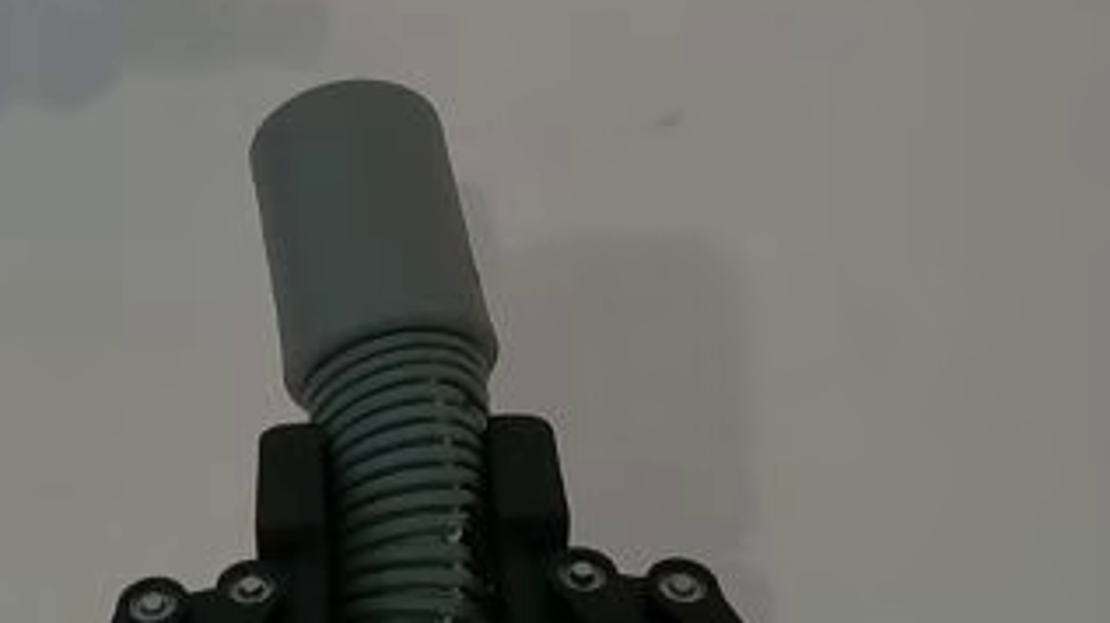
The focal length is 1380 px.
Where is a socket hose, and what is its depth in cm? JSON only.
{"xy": [365, 201], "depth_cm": 17.8}
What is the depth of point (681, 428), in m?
0.300
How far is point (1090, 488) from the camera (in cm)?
28.6
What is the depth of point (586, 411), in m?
0.304
